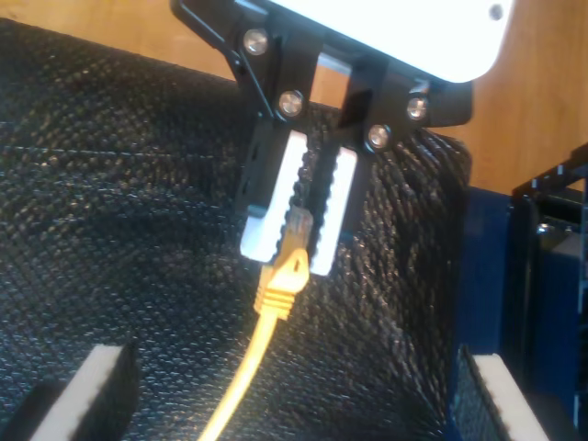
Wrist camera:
**Question:** I want to know how far pixel (529,45) is from the camera.
**Answer:** approximately 196.4 cm

**Question:** Let me know the depth of pixel (361,253).
**Answer:** approximately 55.9 cm

**Question:** How long would a straight line from pixel (184,335) to pixel (361,253) be?
**Answer:** approximately 18.8 cm

